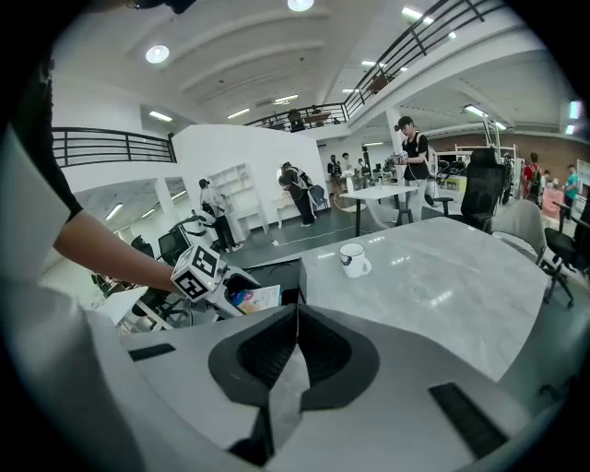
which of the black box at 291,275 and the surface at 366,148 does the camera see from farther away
The surface at 366,148.
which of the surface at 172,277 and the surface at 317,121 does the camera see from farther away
The surface at 317,121.
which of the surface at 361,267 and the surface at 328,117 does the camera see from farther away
The surface at 328,117.
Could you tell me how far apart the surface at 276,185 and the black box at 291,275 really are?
Roughly 3.58 meters.
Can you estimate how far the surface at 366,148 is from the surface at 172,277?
Roughly 6.69 meters.
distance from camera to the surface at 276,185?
Roughly 3.61 meters.
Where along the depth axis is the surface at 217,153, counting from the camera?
Roughly 3.10 meters.
